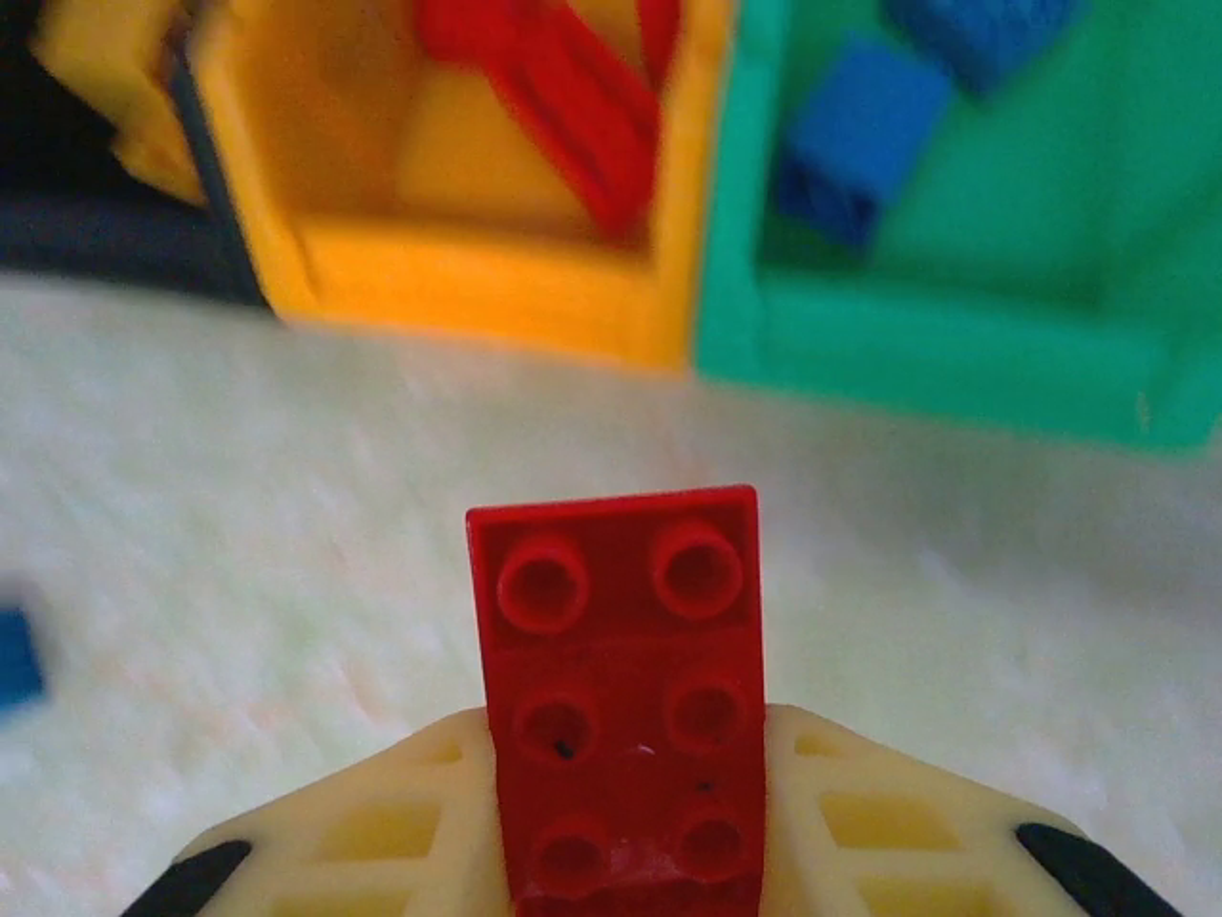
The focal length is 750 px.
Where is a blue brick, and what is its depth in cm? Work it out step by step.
Pixel: (854, 142)
Opposite edges: (801, 108), (912, 168)
Span in the image = sqrt((912 - 801)**2 + (168 - 108)**2) = 126 px
Real span ~ 3.3 cm
Depth = focal length * real span / span in the image = 750 * 3.3 / 126 = 19.6 cm
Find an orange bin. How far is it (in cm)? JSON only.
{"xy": [396, 201], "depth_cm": 24.4}
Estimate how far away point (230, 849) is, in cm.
6.2
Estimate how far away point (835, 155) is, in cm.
19.2
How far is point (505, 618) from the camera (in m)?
0.077
